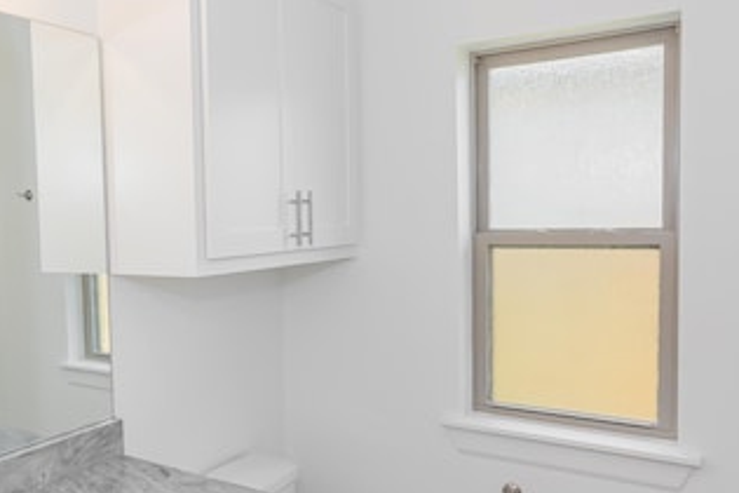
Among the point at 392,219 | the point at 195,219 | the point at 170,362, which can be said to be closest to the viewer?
the point at 195,219

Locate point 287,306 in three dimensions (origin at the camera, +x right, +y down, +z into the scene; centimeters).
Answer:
(-32, 22, 241)

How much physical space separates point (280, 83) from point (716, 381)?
138 cm

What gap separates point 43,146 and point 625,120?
1.61 meters

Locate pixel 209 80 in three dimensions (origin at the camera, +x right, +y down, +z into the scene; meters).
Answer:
(-0.39, -0.40, 1.56)

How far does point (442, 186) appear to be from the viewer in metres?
2.15

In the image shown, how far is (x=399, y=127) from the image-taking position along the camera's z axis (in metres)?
2.20

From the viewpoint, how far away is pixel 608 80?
2.09m

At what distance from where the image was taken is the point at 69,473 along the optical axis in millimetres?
1552

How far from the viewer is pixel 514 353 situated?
2223 mm

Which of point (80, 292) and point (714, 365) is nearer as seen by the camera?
point (80, 292)

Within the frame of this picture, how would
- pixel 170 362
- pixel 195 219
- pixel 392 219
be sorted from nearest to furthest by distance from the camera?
pixel 195 219 → pixel 170 362 → pixel 392 219

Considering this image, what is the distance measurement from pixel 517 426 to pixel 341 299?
675 millimetres

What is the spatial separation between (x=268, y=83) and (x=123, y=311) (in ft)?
2.43

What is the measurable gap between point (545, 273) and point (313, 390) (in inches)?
34.4

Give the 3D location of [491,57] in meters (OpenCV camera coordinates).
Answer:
(0.36, -0.59, 2.19)

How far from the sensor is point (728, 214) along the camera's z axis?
1.87m

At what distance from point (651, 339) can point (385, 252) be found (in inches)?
31.0

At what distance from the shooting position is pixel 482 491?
214 centimetres

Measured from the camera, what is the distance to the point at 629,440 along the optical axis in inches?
79.1

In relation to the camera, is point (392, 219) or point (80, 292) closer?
point (80, 292)

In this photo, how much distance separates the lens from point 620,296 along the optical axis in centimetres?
210

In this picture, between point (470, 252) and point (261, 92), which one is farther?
point (470, 252)
